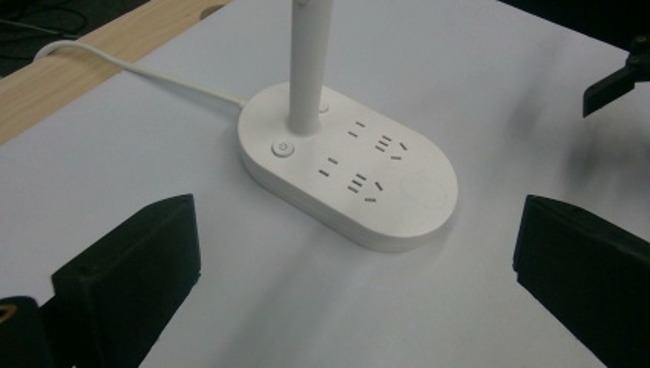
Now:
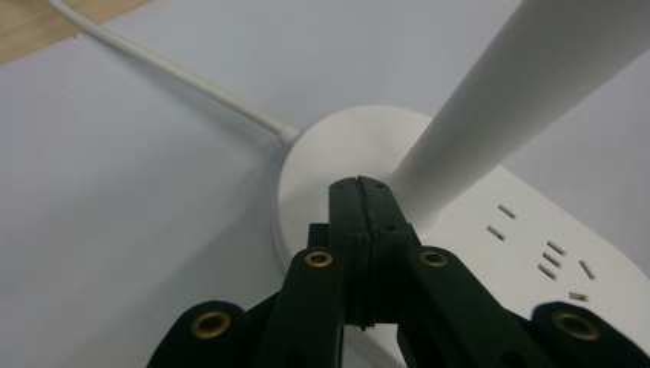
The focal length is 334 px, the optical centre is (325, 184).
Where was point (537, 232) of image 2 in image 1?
[376, 131]
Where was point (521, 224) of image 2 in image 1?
[368, 129]
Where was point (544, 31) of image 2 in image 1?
[294, 36]
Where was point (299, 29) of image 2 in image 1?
[248, 48]
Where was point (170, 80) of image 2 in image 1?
[176, 88]
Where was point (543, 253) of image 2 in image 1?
[379, 141]
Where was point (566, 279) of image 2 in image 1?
[390, 151]
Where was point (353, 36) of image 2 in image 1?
[283, 47]
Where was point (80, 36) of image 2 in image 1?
[123, 72]
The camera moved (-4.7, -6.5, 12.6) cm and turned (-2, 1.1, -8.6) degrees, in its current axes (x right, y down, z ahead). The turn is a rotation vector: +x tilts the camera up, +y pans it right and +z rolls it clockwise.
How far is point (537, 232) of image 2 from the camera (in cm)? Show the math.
Same point in image 1: (376, 131)
Lens distortion: small
With the camera's turn undone = (376, 131) rotated by (2, -1.1, 8.6) degrees = (378, 127)
Parallax in x = 378 − 537 = -159 px
Pixels from centre = 378 − 325 = 53 px
Depth = (focal length × move right − pixels from centre × move ahead) ÷ parallax = (334 × (-4.7) − 53 × 12.6) ÷ (-159) = (-1569.8 − 667.8) ÷ (-159) = -2237.6 ÷ (-159) = 14.1 cm
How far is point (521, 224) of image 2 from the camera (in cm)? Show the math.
Same point in image 1: (368, 129)
Lens distortion: small
With the camera's turn undone = (368, 129) rotated by (2, -1.1, 8.6) degrees = (370, 124)
Parallax in x = 370 − 521 = -151 px
Pixels from centre = 370 − 325 = 45 px
Depth = (focal length × move right − pixels from centre × move ahead) ÷ parallax = (334 × (-4.7) − 45 × 12.6) ÷ (-151) = (-1569.8 − 567) ÷ (-151) = -2136.8 ÷ (-151) = 14.2 cm
